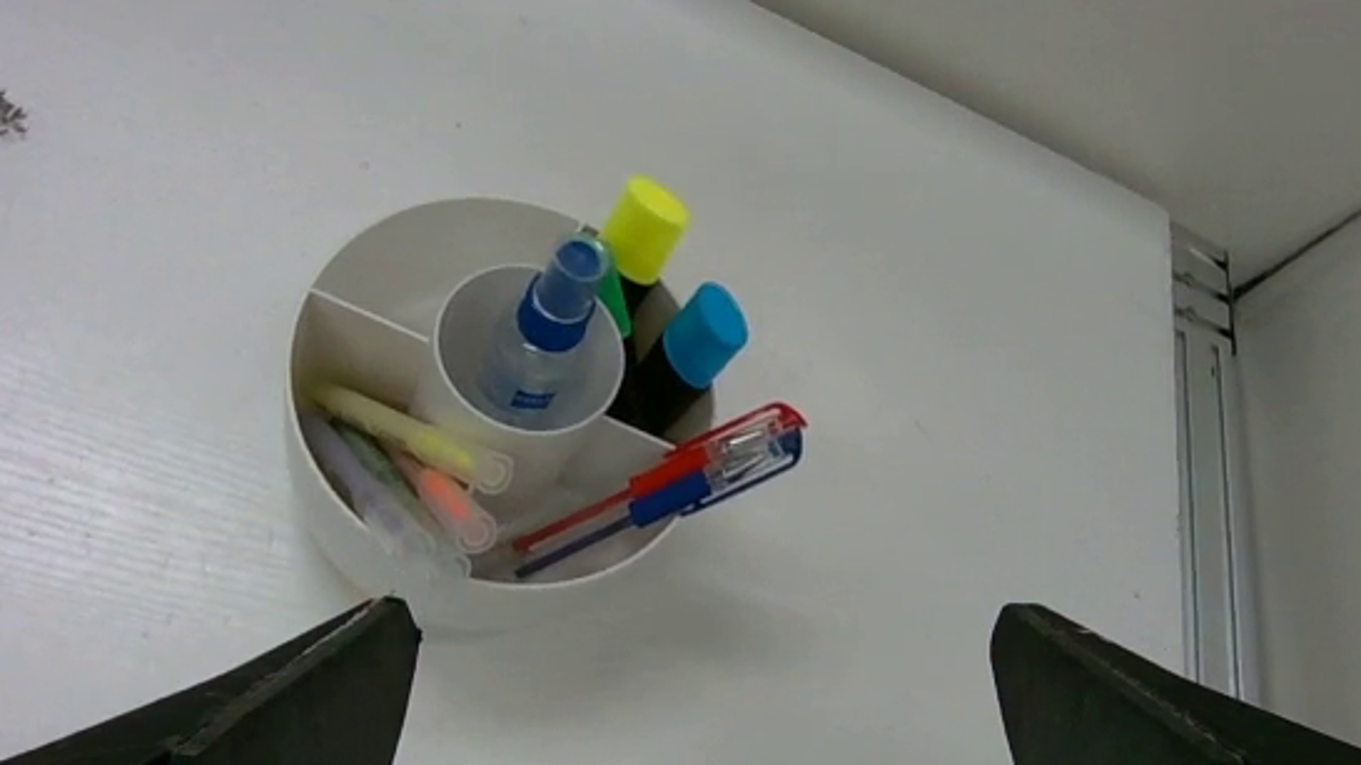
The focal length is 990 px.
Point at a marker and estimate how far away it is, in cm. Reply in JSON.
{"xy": [701, 340], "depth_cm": 33.6}
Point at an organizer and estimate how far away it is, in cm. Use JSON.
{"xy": [375, 305], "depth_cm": 35.1}
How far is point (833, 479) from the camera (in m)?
0.485
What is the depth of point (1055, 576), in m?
0.517
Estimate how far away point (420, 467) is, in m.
0.321
